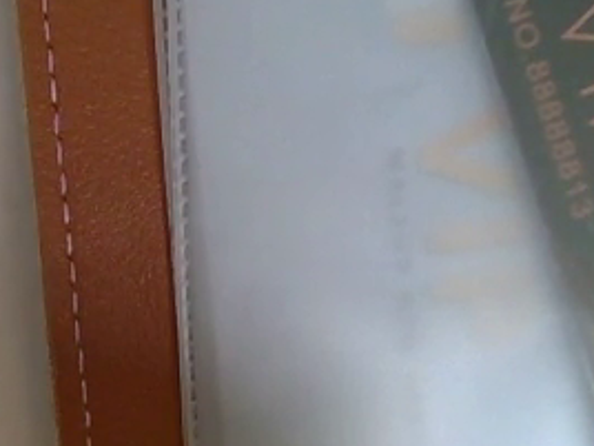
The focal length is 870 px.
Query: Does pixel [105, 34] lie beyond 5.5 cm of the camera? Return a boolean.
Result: true
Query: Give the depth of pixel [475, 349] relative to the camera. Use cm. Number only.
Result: 10.1
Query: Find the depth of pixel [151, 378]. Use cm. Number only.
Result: 8.7
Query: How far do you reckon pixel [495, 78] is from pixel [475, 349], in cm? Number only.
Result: 3.0
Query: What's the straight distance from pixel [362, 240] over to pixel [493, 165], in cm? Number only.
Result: 1.8
